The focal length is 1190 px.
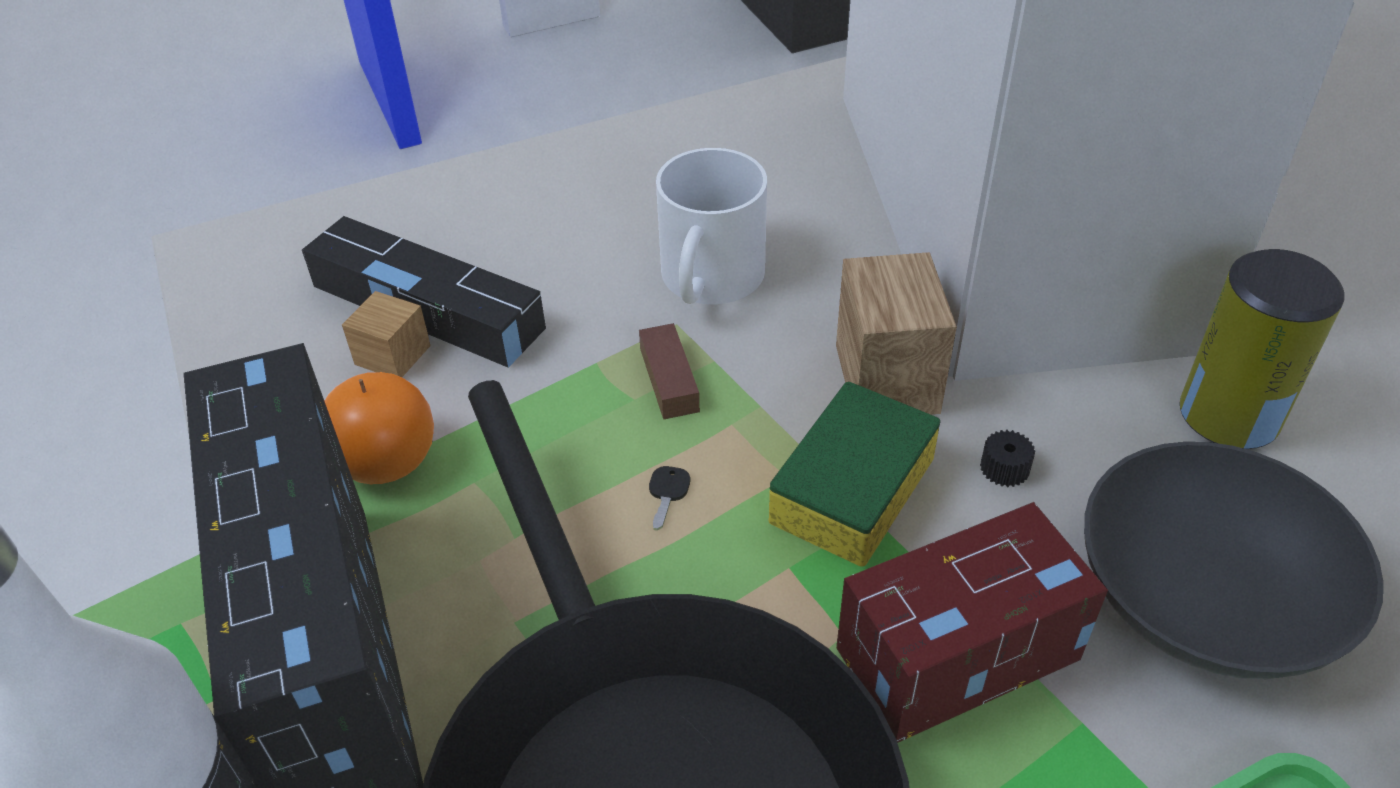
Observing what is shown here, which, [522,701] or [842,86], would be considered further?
[842,86]

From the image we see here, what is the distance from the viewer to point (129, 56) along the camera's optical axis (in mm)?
2826

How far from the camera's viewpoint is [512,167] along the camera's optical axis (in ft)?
3.374

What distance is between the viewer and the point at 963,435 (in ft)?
2.634

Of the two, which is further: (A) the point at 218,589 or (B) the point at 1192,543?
(B) the point at 1192,543

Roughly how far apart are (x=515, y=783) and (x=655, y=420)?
272mm

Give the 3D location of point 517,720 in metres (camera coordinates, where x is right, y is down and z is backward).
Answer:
(-0.098, 0.176, -0.643)

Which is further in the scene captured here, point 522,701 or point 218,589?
point 522,701

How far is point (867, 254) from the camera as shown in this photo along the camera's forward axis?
93.7cm

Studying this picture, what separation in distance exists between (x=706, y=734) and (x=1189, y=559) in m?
0.315

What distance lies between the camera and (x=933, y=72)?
31.53 inches

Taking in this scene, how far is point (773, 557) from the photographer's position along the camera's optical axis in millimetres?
735

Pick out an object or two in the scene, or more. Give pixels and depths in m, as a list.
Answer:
- mug (712, 235): 0.853 m
- block (896, 328): 0.756 m

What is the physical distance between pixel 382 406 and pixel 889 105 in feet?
1.492

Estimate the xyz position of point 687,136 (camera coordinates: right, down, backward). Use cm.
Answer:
(-1.1, -22.8, -105.5)

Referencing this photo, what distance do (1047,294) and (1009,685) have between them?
26.8 centimetres

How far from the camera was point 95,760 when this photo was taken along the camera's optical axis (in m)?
0.431

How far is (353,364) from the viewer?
86.3 cm
